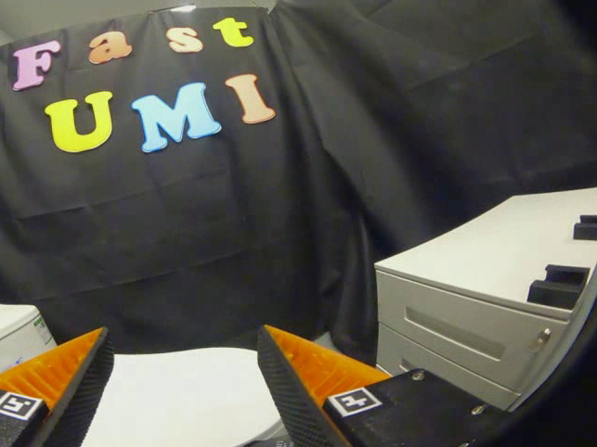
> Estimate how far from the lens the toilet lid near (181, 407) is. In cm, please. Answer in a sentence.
From where the picture was taken, the toilet lid near (181, 407) is about 34.6 cm away.
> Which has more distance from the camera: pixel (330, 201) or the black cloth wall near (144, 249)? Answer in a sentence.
Between the black cloth wall near (144, 249) and pixel (330, 201), the one lying at greater depth is pixel (330, 201).
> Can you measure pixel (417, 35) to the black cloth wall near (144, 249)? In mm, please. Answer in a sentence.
The direct distance between pixel (417, 35) and the black cloth wall near (144, 249) works out to 1346 mm.
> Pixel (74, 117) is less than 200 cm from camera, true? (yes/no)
Yes
